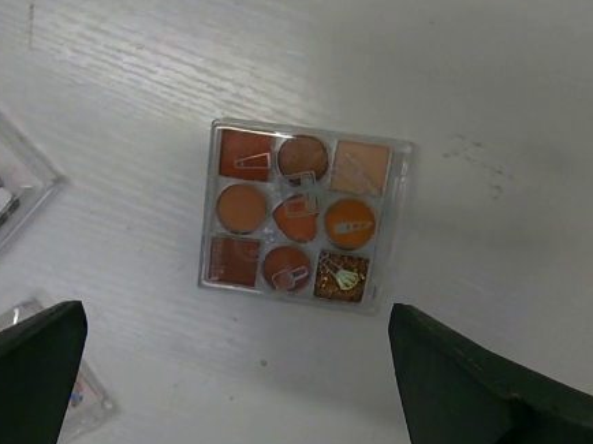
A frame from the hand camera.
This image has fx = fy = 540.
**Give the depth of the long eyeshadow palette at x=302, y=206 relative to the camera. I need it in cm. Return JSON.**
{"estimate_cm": 20.0}

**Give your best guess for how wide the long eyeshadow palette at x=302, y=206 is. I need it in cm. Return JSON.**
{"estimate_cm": 7.3}

